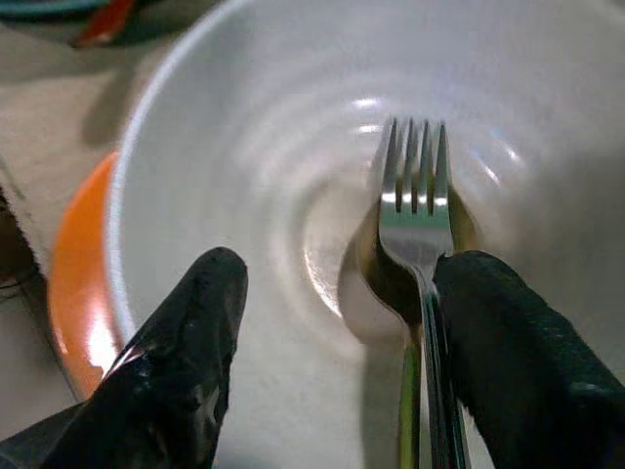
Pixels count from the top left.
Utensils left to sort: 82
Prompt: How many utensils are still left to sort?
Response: There are 82 utensils left to sort.

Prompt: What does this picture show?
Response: It shows a close view of a fork and a spoon in a pale round bowl, with dark gripper fingers on either side.

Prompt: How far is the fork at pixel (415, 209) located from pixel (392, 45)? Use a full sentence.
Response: As the crow flies, the fork at pixel (415, 209) to pixel (392, 45) is 0.056 m.

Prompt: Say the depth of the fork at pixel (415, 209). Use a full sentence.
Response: The camera is separated from the fork at pixel (415, 209) by 0.142 m.

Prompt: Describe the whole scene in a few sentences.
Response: Two black gripper fingers reach into a large whitish bowl that holds a fork and a spoon, with the fork lying over the spoon. Part of an orange object shows beside the bowl on the left. At the top left, part of a teal object and something reddish-orange rest on a pale surface.

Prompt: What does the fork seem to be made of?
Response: Shiny metal

